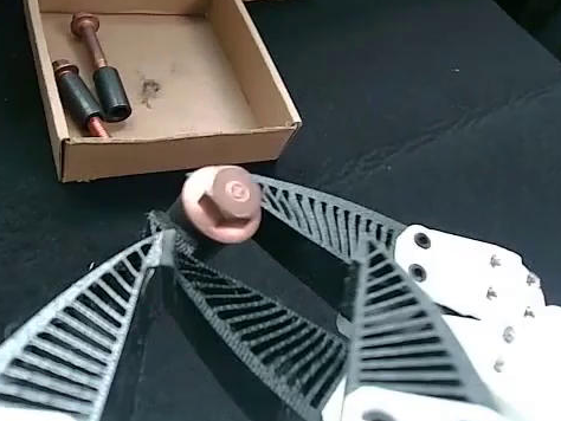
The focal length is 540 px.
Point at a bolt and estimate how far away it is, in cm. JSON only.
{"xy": [223, 205], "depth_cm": 12.4}
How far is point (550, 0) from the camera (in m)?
0.810
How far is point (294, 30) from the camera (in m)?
0.503
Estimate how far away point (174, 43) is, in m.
0.426
